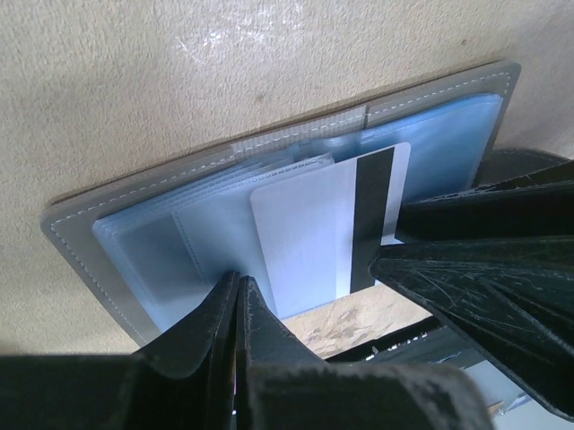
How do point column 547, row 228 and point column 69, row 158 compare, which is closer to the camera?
Point column 69, row 158.
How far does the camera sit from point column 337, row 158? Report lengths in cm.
12.8 centimeters.
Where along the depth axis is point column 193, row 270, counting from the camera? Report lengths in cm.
13.7 centimeters.
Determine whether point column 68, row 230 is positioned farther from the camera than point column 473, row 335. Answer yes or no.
No.
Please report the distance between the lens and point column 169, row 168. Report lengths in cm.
11.0 centimeters.
